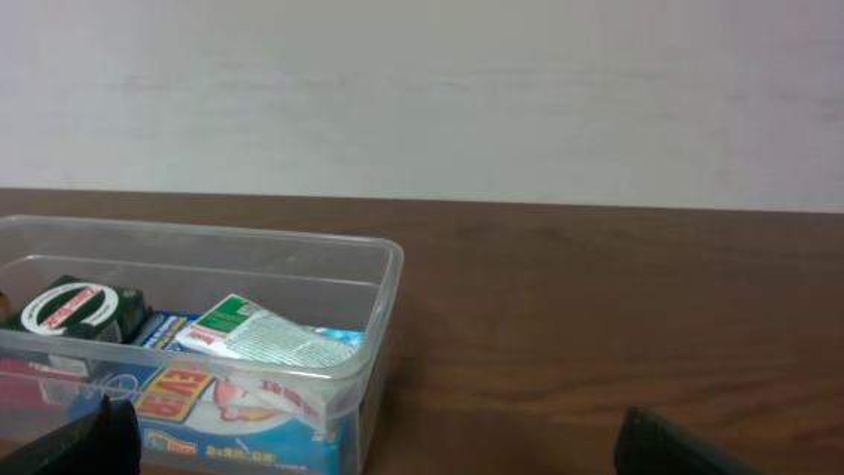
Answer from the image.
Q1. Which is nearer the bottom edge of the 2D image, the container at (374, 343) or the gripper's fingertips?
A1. the gripper's fingertips

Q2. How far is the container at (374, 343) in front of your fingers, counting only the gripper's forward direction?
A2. 5.0 inches

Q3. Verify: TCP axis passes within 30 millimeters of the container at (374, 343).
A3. no

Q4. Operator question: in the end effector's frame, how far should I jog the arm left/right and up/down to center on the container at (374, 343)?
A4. 0.1 inches to the left, 2.4 inches down

